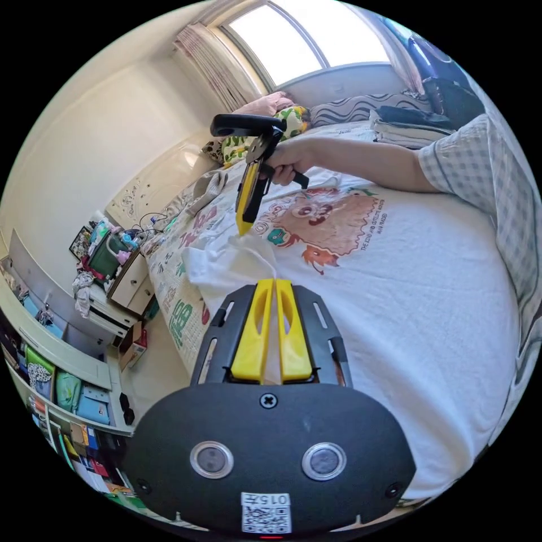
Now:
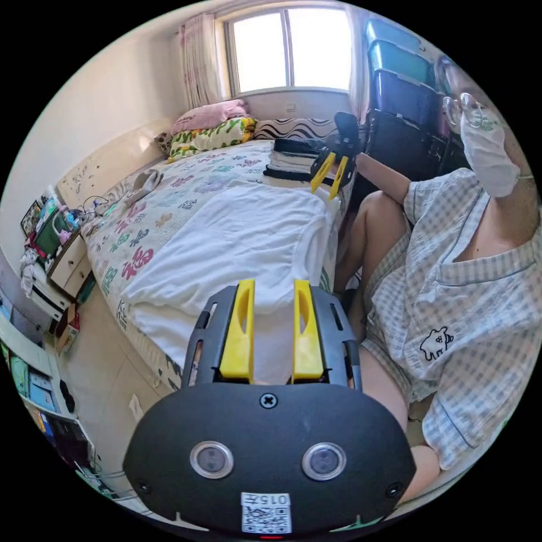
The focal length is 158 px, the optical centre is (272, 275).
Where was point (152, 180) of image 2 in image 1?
[216, 183]
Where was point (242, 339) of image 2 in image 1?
moved
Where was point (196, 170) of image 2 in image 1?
hidden
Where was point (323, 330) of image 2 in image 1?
moved
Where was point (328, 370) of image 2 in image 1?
on the gripper
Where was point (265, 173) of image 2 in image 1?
hidden
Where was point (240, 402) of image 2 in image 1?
on the gripper
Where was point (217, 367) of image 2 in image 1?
on the gripper
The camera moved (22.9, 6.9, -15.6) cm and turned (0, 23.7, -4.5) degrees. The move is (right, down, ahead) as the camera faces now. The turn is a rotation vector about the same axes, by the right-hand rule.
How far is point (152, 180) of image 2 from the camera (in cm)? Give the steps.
In image 1: (216, 183)
Lens distortion: too large to triangulate
Depth by eye ~ 73.1 cm
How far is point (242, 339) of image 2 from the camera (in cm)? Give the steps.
In image 1: it moved, so can't triangulate
Depth by eye ~ 7.4 cm
